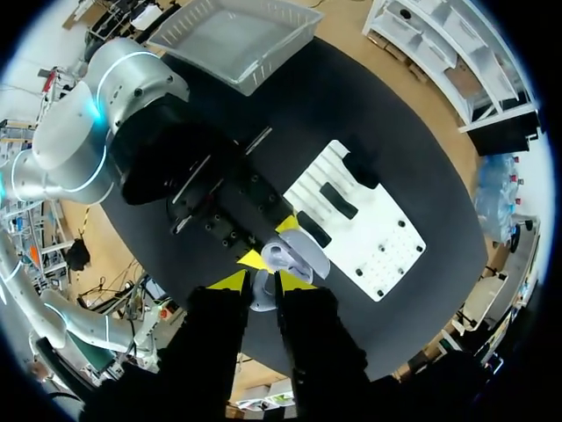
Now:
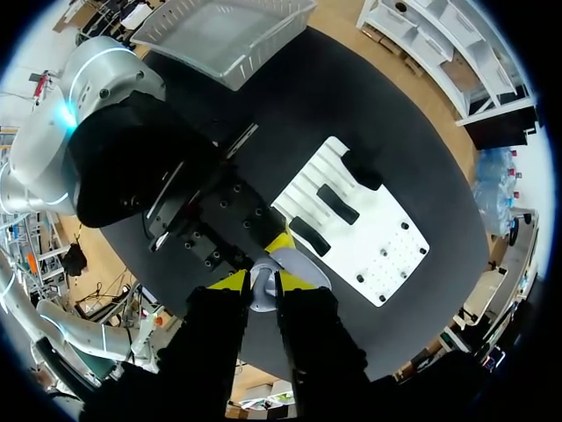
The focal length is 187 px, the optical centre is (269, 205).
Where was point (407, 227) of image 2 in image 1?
[403, 225]
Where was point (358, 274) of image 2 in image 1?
[357, 268]
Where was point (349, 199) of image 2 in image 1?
[349, 196]
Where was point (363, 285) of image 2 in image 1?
[361, 279]
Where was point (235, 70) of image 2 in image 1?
[249, 78]
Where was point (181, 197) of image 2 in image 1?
[205, 184]
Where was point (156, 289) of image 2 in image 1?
[163, 280]
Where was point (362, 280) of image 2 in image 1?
[360, 274]
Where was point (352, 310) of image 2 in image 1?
[351, 304]
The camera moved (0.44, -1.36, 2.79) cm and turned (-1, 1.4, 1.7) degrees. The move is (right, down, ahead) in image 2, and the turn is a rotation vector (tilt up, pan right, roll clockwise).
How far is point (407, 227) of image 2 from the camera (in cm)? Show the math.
Same point in image 1: (403, 225)
Lens distortion: too large to triangulate
Depth ≈ 25.2 cm
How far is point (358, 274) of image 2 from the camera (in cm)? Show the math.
Same point in image 1: (357, 268)
Lens distortion: too large to triangulate
Depth ≈ 27.8 cm
